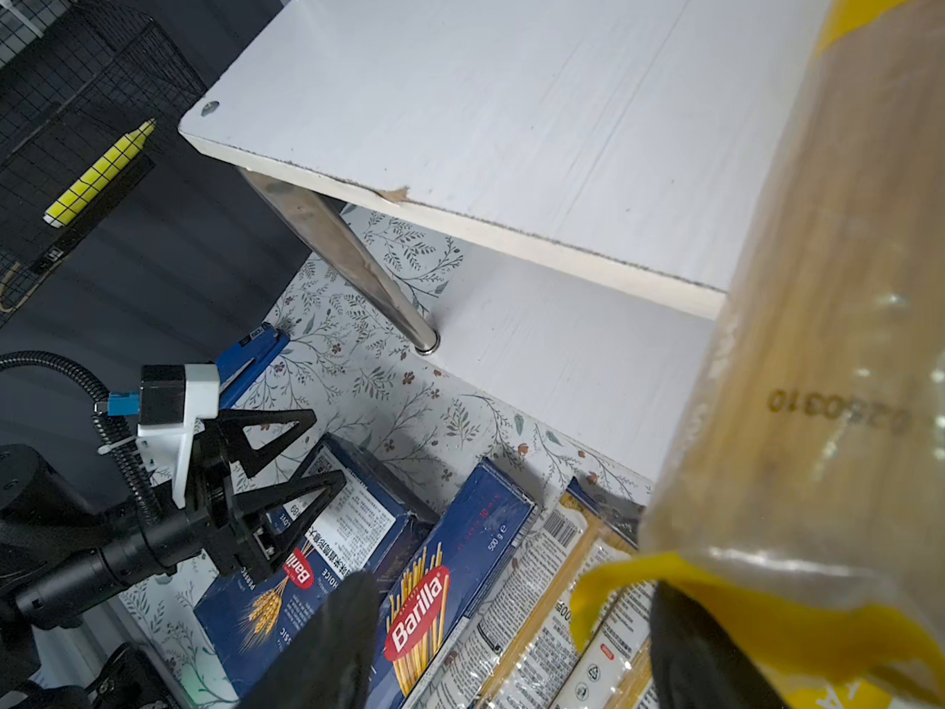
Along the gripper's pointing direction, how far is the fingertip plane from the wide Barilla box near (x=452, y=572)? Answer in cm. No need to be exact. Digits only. 22
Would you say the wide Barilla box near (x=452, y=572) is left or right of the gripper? left
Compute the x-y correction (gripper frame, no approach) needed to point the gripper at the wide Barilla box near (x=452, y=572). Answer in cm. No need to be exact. left by 5, down by 28
